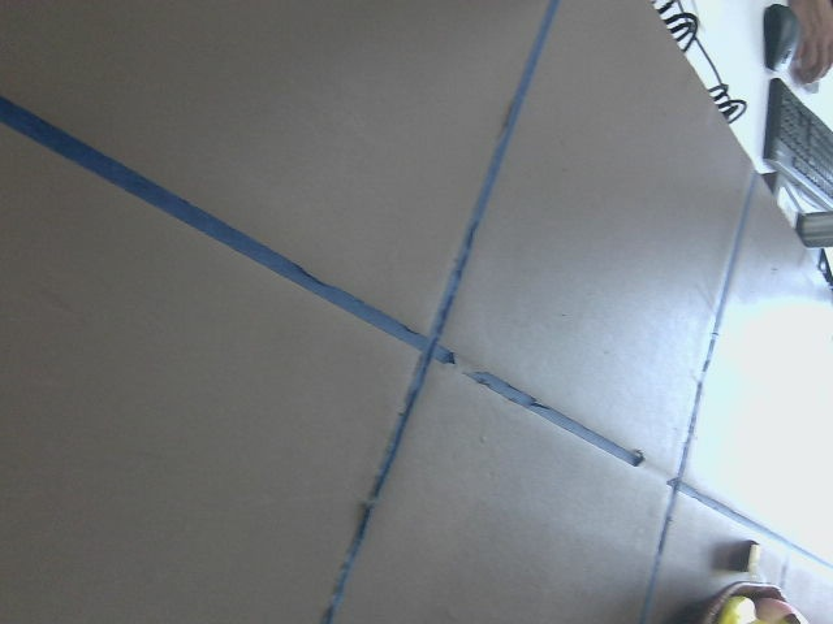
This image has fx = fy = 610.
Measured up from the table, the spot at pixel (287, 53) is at 0.0 centimeters.
